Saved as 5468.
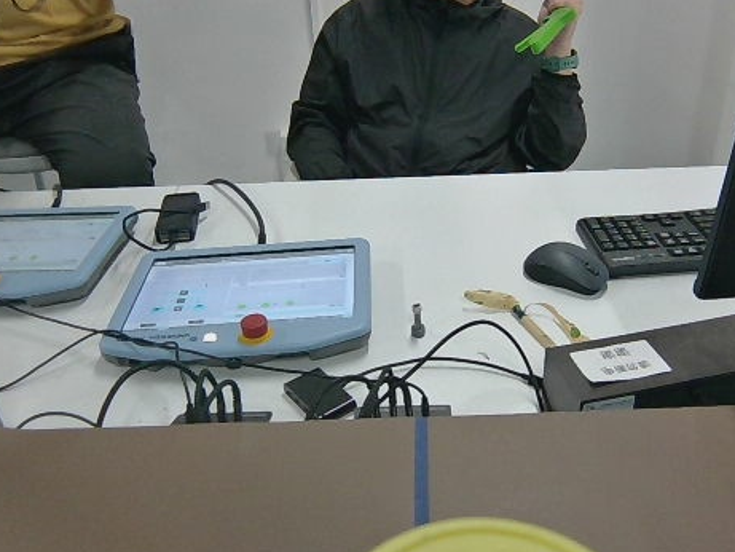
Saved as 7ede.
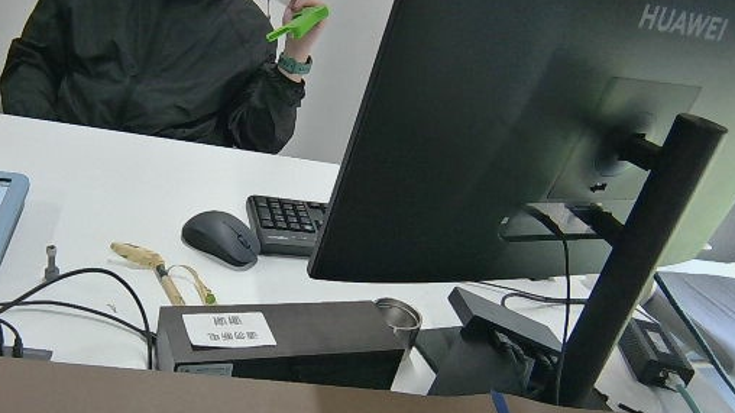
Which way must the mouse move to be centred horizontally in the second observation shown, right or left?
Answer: right
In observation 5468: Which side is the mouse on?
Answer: right
